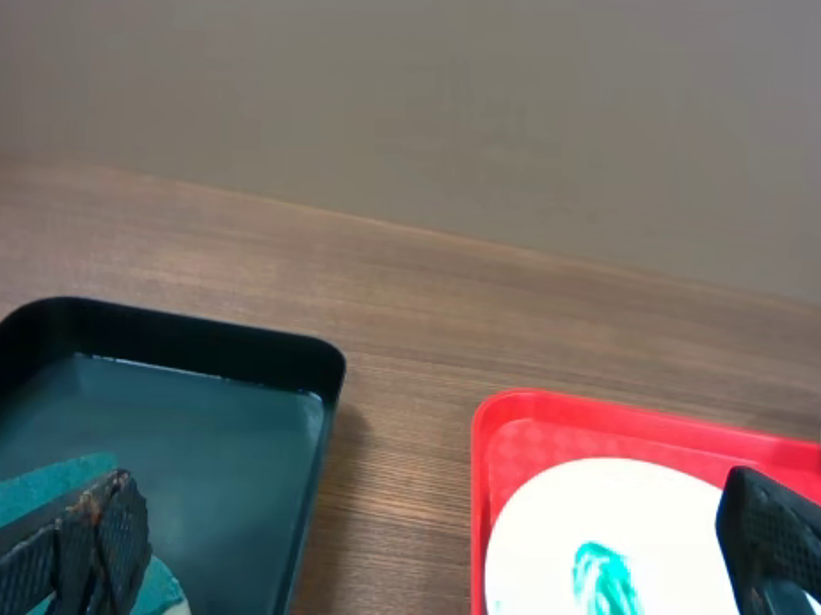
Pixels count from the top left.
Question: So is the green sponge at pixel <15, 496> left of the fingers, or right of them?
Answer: left

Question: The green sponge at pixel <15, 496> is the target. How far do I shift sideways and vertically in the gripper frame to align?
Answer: left 165 mm and down 98 mm

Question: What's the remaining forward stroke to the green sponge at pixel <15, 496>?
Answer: 97 mm

